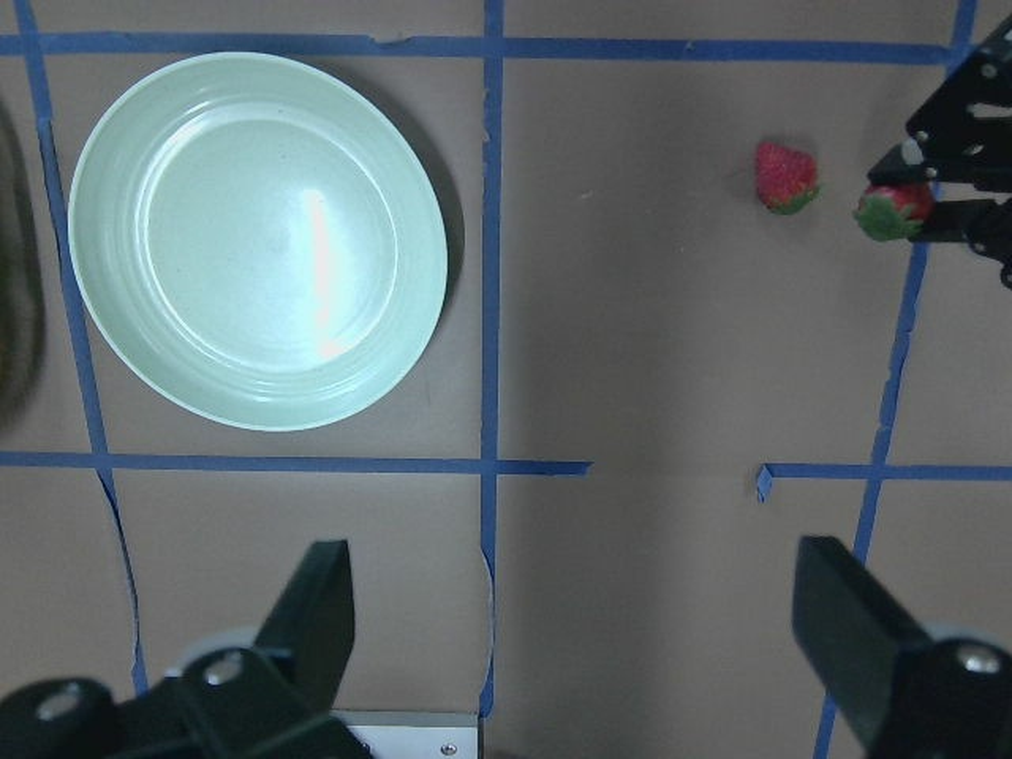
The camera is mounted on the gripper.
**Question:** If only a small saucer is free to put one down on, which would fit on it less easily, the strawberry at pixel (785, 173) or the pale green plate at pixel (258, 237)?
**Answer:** the pale green plate

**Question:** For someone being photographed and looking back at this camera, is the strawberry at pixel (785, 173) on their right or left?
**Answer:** left

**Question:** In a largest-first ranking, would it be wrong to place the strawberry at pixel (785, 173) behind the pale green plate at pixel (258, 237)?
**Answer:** no

